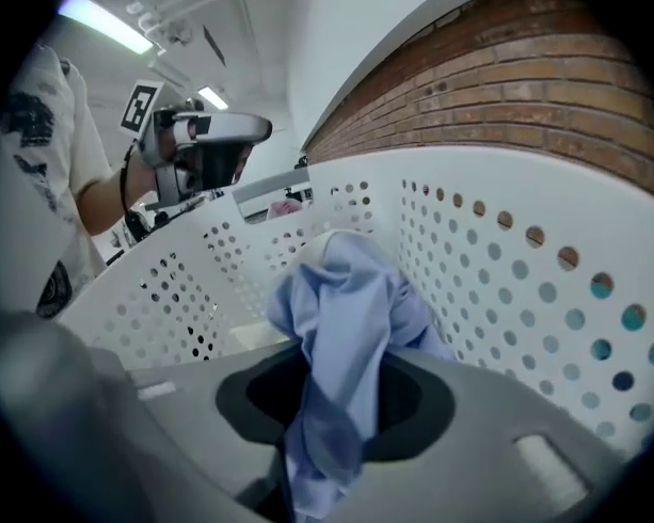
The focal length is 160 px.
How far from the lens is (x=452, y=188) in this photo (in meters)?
0.079

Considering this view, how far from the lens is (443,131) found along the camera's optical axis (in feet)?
1.357

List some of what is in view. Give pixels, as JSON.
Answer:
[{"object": "basket wall", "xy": [501, 271]}]

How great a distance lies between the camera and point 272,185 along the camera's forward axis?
145 mm

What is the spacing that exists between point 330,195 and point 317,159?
3.087 m

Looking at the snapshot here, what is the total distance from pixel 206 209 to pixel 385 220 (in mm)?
196

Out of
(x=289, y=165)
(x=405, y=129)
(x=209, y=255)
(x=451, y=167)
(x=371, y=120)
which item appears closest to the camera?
(x=451, y=167)

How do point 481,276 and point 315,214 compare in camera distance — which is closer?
point 481,276

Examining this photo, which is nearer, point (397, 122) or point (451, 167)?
point (451, 167)

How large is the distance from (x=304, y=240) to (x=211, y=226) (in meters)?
0.105

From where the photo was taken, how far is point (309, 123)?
1705 mm

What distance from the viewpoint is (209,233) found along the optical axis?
0.157m

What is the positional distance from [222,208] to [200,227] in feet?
0.124

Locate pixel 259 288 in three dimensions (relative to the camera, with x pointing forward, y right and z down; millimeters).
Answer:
(197, -86, 35)

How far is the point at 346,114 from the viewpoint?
105.8 centimetres

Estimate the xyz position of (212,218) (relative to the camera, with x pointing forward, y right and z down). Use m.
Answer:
(0.151, -0.123, -0.046)

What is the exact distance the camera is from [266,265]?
0.602ft

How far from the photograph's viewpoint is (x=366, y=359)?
8.0 cm
